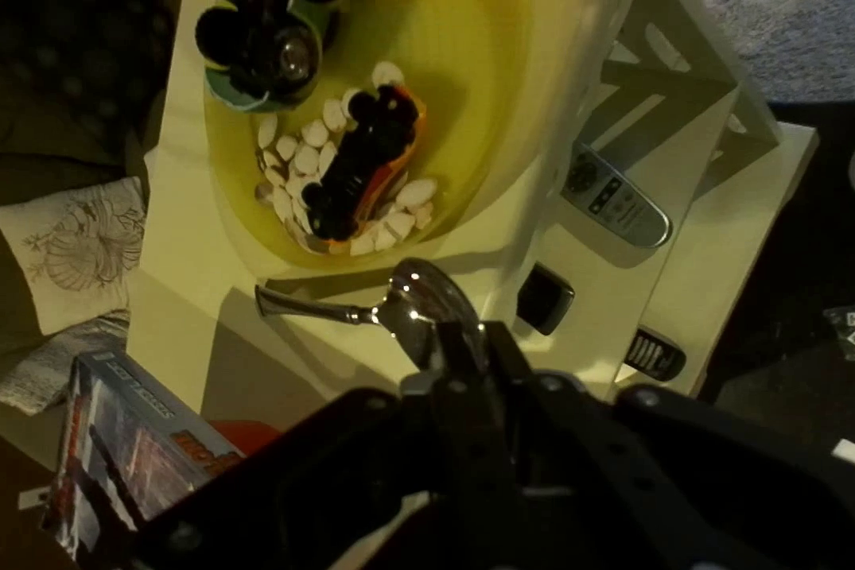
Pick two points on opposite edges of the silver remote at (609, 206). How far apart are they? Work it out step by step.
Actual span ≈ 4.4 cm
Edge pixels: (596, 221), (630, 182)
Apparent span = √((630 - 596)² + (221 - 182)²) = 52 px
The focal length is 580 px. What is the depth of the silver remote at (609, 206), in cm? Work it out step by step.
Distance from the camera = focal length × actual span / apparent span = 580 × 4.4 / 52 = 49.1 cm
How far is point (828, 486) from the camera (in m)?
0.09
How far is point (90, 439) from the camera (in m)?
0.29
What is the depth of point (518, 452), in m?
0.13
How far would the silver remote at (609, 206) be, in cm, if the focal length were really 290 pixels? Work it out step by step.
Distance from the camera = focal length × actual span / apparent span = 290 × 4.4 / 52 = 24.5 cm
